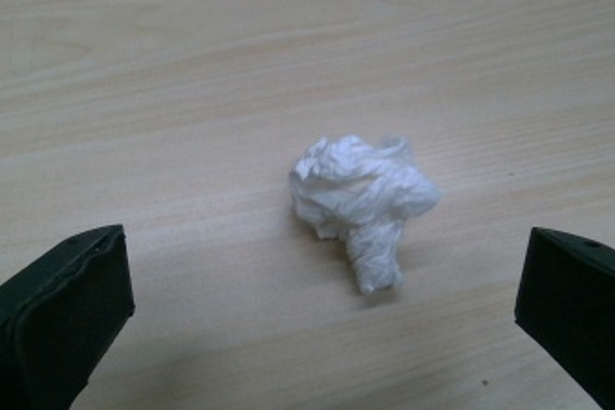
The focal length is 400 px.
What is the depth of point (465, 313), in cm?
11.1
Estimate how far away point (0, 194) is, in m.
0.127
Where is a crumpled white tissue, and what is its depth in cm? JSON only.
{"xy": [365, 200], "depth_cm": 10.7}
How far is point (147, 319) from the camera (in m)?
0.109
